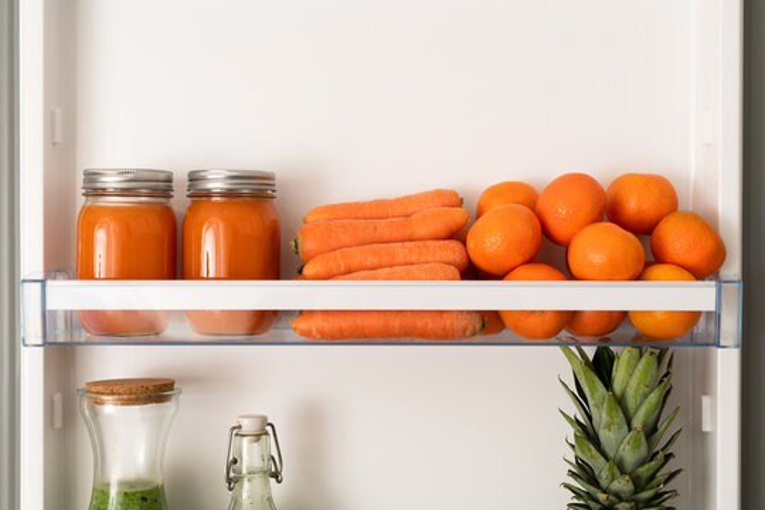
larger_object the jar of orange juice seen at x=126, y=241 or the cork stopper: the jar of orange juice
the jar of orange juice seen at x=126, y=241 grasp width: 8.1 cm
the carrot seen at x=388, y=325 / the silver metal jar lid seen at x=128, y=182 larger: the carrot
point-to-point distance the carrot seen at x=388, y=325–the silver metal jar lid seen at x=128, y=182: 24.8 cm
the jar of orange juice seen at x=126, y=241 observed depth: 115.2 cm
